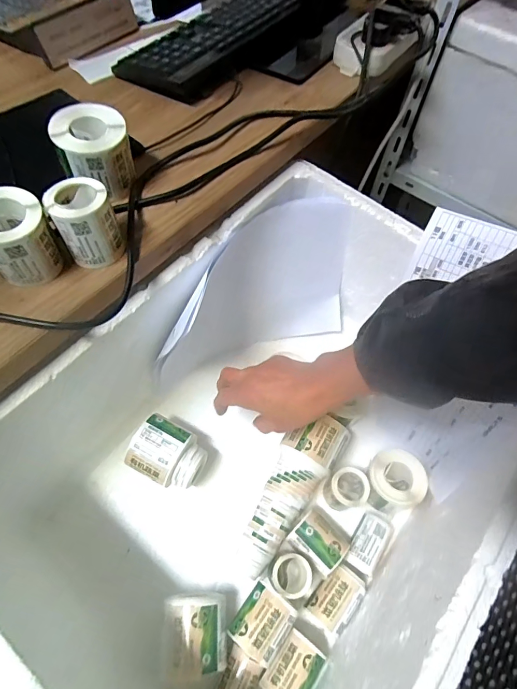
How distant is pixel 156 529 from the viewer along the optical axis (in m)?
0.489

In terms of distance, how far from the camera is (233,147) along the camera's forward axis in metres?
0.446

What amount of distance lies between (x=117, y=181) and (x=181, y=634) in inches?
17.61

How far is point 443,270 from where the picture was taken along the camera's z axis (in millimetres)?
446

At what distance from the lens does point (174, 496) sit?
509mm

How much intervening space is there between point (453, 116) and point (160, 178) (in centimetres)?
50.7

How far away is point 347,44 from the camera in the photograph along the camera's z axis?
20.31 inches

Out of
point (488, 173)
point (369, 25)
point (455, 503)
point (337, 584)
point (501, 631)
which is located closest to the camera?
point (501, 631)

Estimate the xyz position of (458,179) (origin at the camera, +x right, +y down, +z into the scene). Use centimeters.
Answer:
(34.9, -28.9, 69.4)

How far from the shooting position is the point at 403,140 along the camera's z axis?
71.9 centimetres

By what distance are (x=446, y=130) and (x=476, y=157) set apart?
67 millimetres

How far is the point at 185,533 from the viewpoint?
0.491 m

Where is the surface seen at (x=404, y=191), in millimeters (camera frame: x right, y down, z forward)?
(290, -302, 786)

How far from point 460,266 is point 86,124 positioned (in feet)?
1.331

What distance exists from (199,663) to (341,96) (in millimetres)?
665

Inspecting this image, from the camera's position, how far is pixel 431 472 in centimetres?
48.0

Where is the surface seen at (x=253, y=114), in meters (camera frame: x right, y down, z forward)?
(-0.007, -0.276, 0.476)

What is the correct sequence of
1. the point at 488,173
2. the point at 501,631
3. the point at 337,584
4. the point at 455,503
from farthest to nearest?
1. the point at 488,173
2. the point at 337,584
3. the point at 455,503
4. the point at 501,631

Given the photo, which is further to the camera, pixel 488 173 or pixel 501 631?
pixel 488 173

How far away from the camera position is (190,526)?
49.6 cm

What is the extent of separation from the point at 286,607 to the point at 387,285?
15.59 inches

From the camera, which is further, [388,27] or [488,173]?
[488,173]

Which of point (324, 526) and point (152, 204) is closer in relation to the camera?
point (152, 204)
